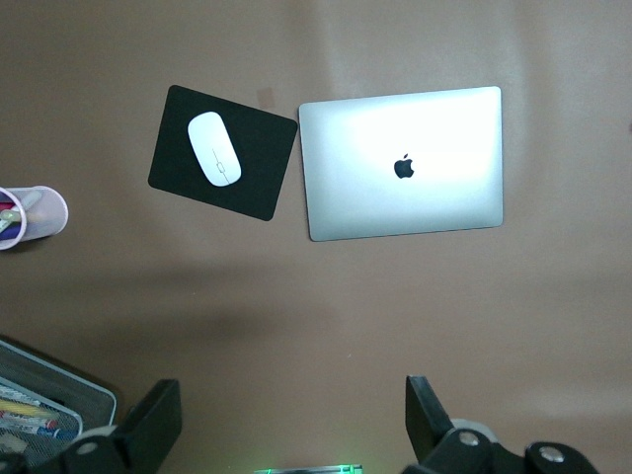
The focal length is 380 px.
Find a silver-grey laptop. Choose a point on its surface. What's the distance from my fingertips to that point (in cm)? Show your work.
Where the fingertips would meet: at (295, 385), depth ≈ 16.4 cm
Silver-grey laptop: at (409, 163), depth ≈ 58.6 cm
Forward = object depth − fingertip depth = 58.6 − 16.4 = 42.2 cm
Right of the fingertips ≈ 14.9 cm
Down from the fingertips ≈ -18.2 cm
Straight-line distance = √(forward² + right² + down²) = √(42.2² + 14.9² + (-18.2)²) = 48.3 cm
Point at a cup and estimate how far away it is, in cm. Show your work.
Pixel: (42, 207)
Opposite edges: (31, 187), (34, 238)
Apparent span = √((34 − 31)² + (238 − 187)²) = 51 px
Actual span ≈ 8.0 cm
Distance = focal length × actual span ÷ apparent span = 380 × 8.0 ÷ 51 = 59.6 cm
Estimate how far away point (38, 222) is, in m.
0.566
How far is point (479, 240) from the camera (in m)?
0.608
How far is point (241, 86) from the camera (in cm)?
58.1
